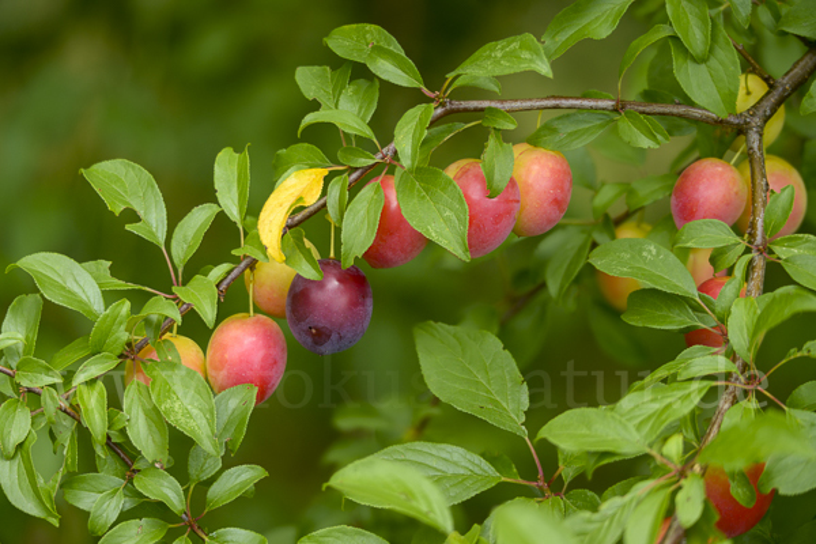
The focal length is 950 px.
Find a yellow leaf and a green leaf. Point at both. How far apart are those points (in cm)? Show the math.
Yellow leaf: at (286, 204), depth: about 27.3 cm
Green leaf: at (445, 468), depth: about 27.4 cm
Gap in the image plane: about 8.9 cm
Depth gap = 27.4 - 27.3 = 0.1 cm
Straight-line distance = sqrt(gap in the image plane^2 + depth gap^2) = sqrt(8.9^2 + 0.1^2) = 8.9 cm
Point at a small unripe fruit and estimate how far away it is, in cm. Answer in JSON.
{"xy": [484, 208], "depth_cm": 30.0}
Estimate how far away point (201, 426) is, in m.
0.260
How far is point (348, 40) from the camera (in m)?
0.292
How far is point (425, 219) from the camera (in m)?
0.260
